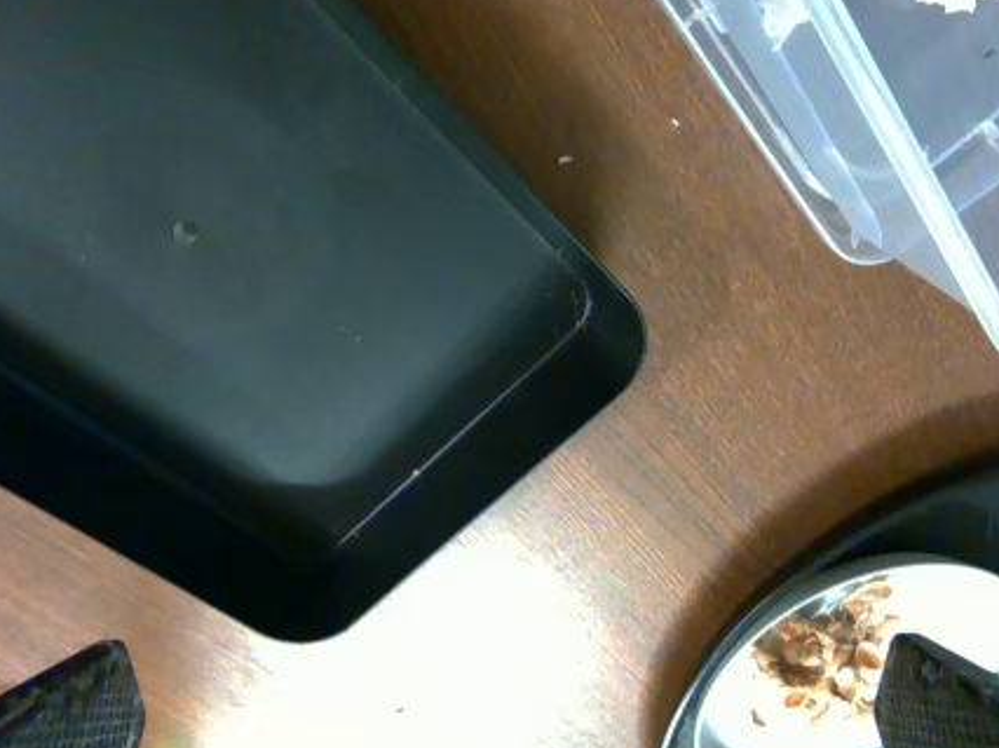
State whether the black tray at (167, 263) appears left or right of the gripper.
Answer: Left
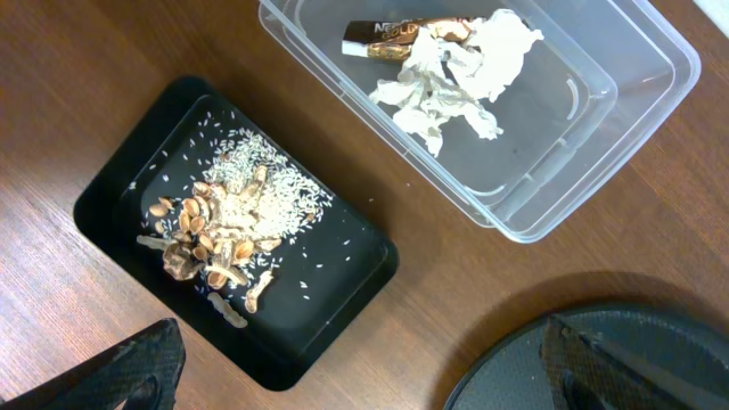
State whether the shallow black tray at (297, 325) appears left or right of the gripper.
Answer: Left
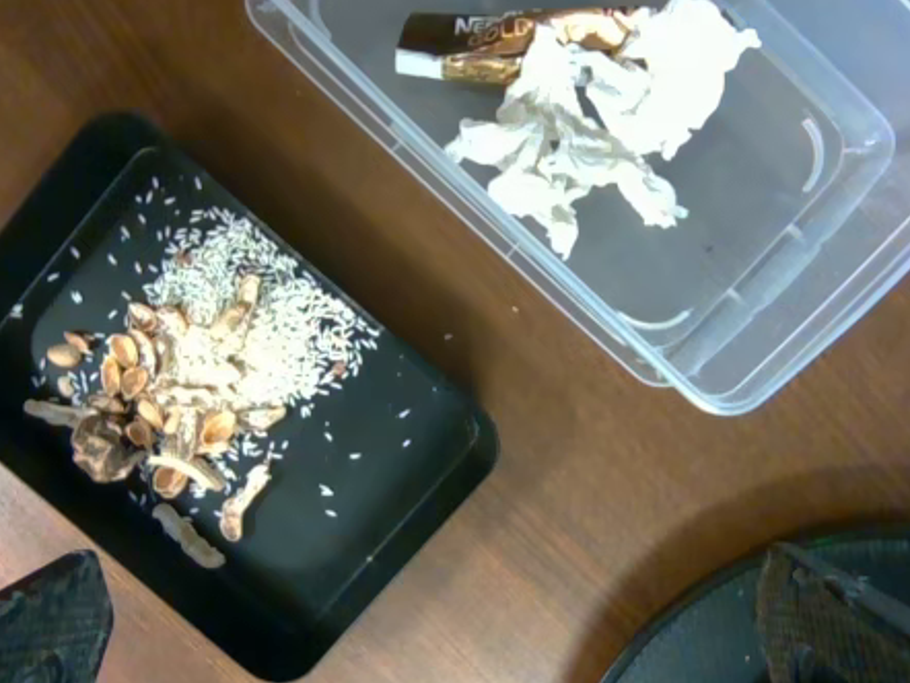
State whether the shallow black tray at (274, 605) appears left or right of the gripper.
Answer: Left
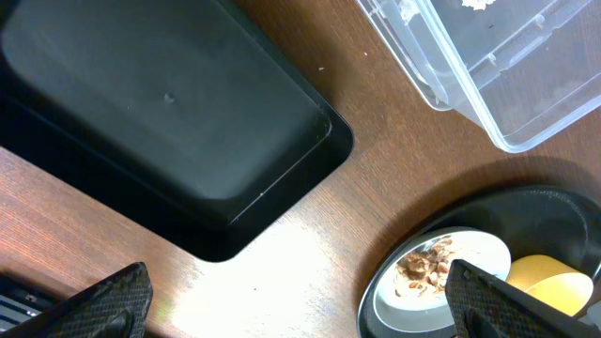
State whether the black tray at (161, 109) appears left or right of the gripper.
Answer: Left
